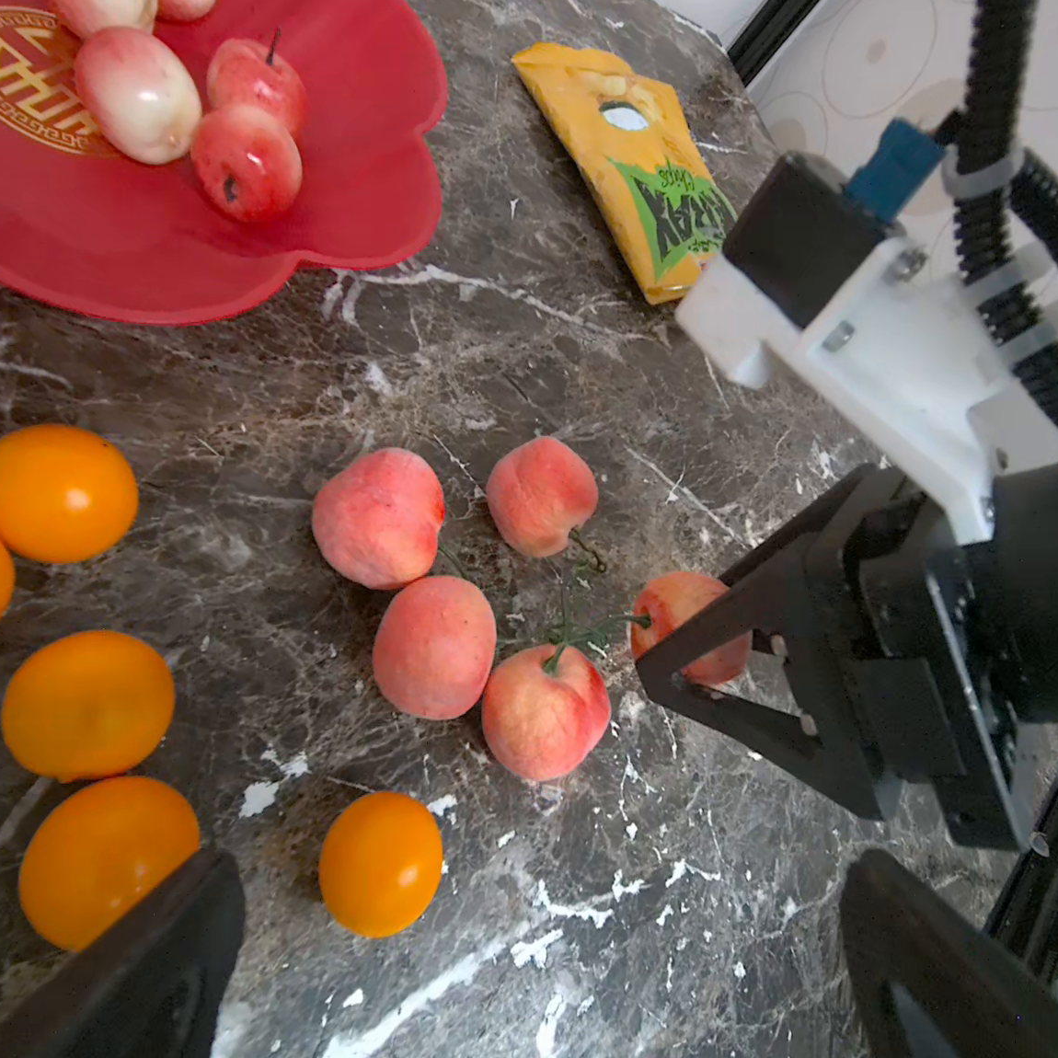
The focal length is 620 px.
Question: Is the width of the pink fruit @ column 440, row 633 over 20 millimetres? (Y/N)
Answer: Y

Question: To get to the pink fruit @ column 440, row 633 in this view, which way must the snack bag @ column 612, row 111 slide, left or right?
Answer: Left

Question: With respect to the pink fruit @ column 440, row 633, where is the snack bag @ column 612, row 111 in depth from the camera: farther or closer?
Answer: Farther

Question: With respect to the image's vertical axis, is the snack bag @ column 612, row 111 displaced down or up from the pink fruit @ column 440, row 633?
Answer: Up

